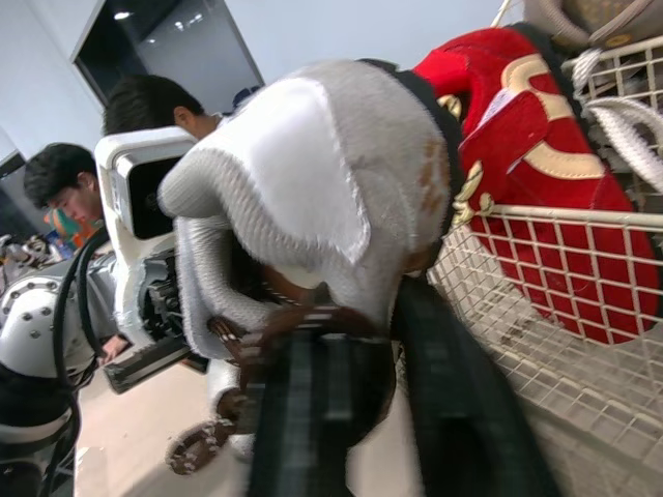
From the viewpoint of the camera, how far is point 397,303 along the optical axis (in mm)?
75

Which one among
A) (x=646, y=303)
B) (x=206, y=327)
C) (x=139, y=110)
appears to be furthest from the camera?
(x=139, y=110)

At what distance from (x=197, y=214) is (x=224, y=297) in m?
0.02

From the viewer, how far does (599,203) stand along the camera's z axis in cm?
16.1

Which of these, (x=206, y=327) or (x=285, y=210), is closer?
(x=285, y=210)

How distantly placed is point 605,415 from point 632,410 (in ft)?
0.04

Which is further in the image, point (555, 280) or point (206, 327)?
point (555, 280)

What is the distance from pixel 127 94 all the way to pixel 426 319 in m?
1.06

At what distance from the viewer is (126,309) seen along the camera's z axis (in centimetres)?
19.5

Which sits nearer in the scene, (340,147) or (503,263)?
(340,147)

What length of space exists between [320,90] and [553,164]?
13.2cm

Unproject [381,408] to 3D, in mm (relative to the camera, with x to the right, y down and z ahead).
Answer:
(9, 28, 72)

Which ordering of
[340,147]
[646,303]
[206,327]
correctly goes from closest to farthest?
1. [340,147]
2. [206,327]
3. [646,303]

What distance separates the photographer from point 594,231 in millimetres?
159

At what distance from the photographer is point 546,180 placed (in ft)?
0.55

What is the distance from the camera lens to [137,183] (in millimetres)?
178

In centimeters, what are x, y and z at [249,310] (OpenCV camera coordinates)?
(-1.8, 1.3, 9.2)

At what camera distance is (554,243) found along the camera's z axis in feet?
0.57

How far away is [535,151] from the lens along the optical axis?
0.543ft

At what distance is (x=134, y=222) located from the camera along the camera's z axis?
0.607ft

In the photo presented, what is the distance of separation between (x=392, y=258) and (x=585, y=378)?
0.24 meters

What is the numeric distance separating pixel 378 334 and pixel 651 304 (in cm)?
14.9

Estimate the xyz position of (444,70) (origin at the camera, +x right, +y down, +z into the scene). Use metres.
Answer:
(0.051, -0.081, 0.179)
